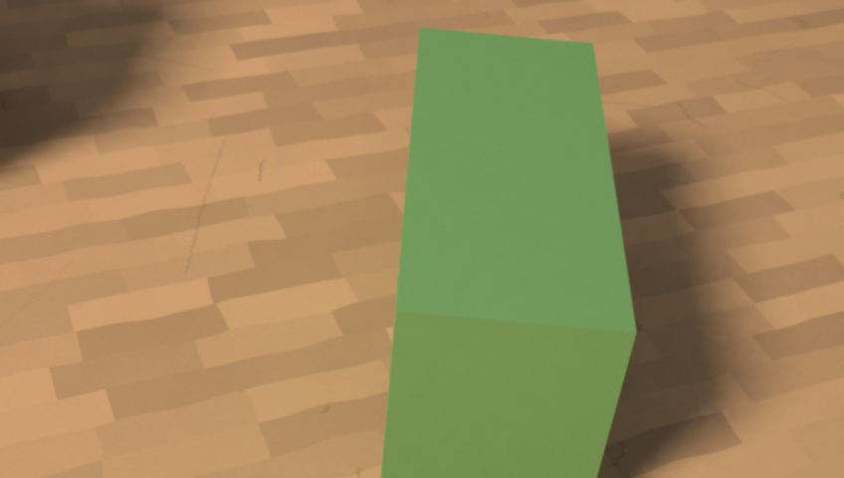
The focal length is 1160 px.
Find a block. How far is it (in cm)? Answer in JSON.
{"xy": [507, 266], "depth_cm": 21.4}
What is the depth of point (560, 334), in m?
0.20
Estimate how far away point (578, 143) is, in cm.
24.7
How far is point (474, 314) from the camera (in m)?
0.20
